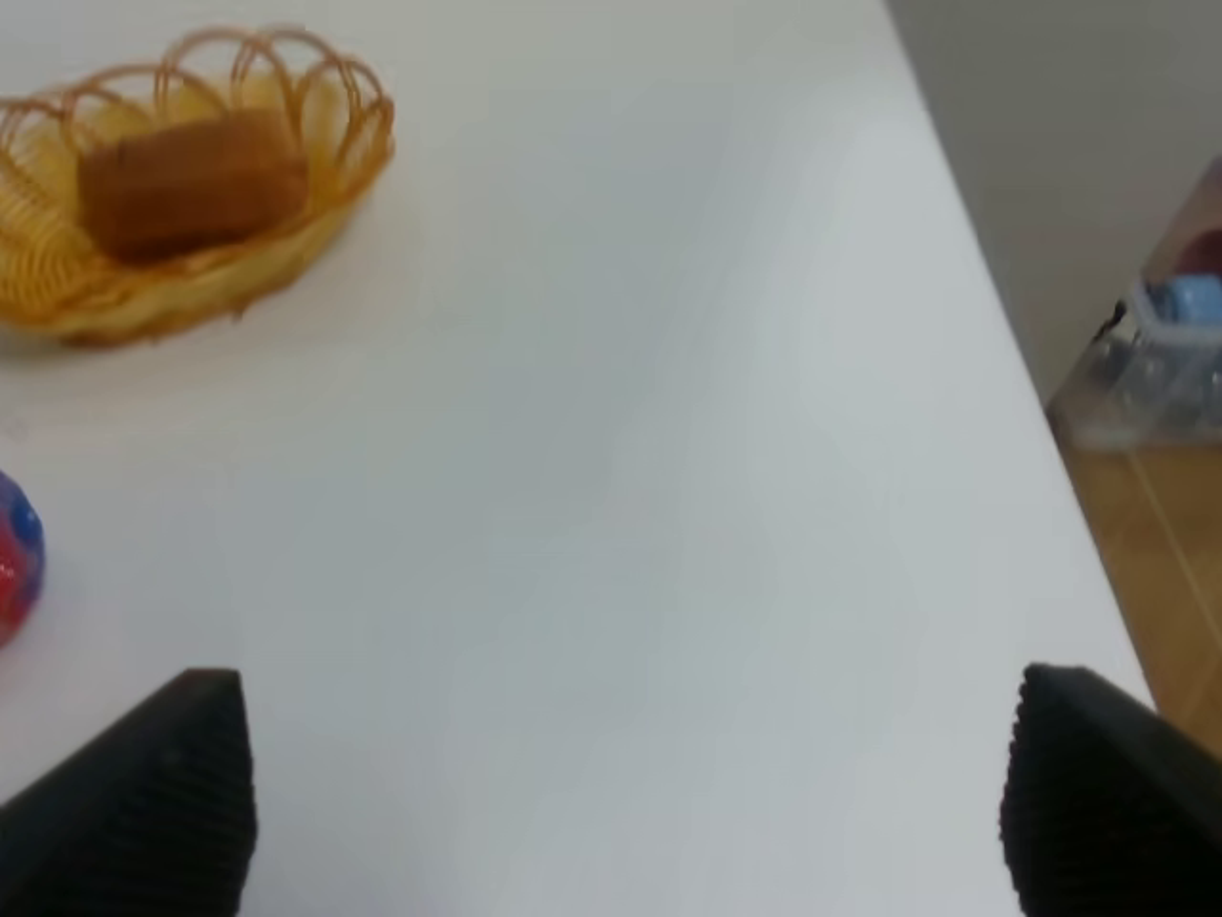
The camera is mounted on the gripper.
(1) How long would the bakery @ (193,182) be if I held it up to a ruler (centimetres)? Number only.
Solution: 7.8
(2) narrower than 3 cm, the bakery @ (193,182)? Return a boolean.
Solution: false
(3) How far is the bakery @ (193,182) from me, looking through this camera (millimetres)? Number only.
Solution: 399
